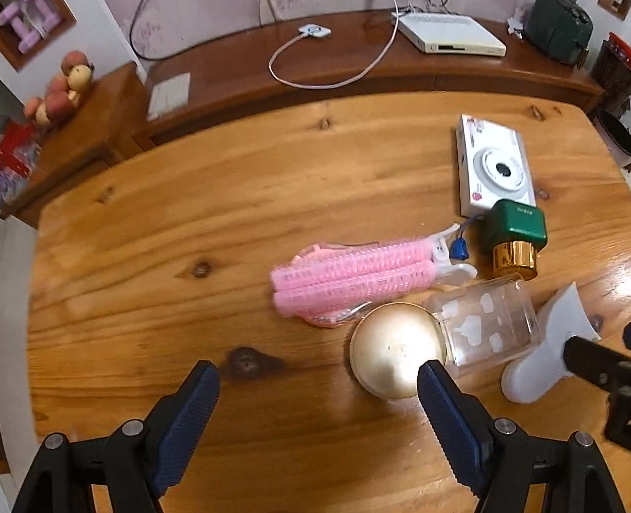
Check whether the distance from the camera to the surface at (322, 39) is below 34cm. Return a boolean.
False
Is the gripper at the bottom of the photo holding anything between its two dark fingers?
No, there is nothing held between its two fingers, which are spread apart.
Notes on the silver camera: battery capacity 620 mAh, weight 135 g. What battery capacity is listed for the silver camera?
The silver camera's battery capacity is listed as 620 mAh.
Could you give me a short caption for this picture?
A robot gripper reaches over a wooden table holding a camera, a pink bristly item, a green bottle and other small things.
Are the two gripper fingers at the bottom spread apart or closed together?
Spread apart
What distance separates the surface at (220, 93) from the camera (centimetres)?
Approx. 67.8cm.
